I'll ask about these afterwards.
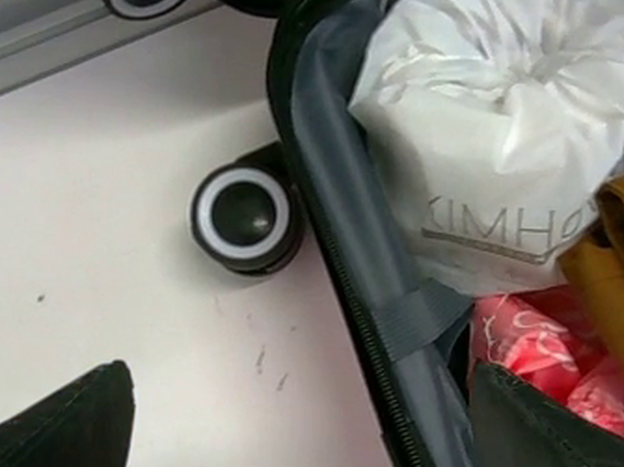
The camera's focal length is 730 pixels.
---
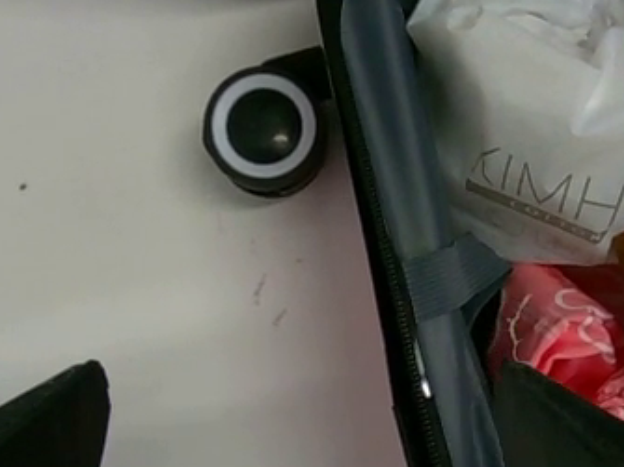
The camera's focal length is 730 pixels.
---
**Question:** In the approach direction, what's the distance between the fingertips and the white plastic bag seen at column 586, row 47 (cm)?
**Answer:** 13.0 cm

